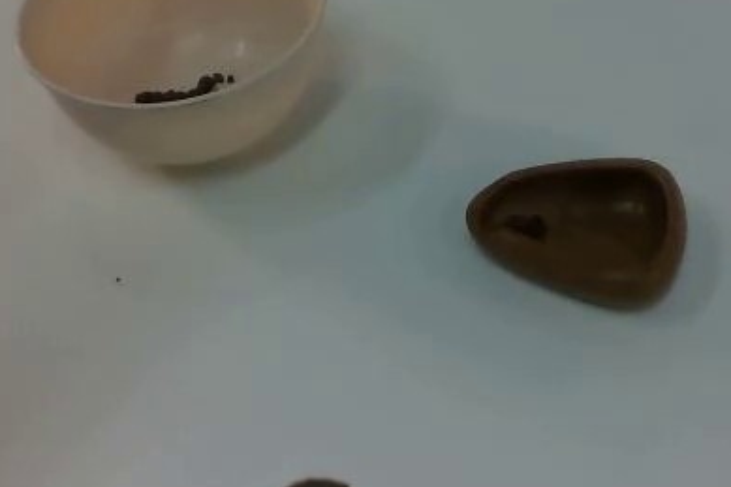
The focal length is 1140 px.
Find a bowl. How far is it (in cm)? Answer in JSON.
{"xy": [166, 2], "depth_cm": 60.4}
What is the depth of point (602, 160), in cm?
51.5
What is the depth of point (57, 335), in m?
0.502
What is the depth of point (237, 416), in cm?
46.8
